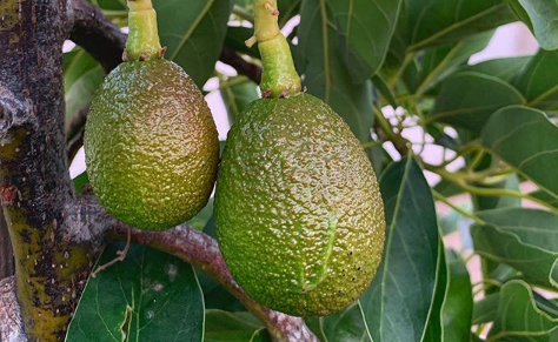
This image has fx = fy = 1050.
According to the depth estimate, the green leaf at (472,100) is 63.9 cm from the camera.
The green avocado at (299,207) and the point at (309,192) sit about 0.8 cm from each other.
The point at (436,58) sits 70.0 cm from the camera.
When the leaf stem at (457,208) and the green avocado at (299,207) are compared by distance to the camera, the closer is the green avocado.
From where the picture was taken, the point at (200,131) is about 45.9 cm away.
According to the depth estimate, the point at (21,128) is 45.1 cm from the camera.
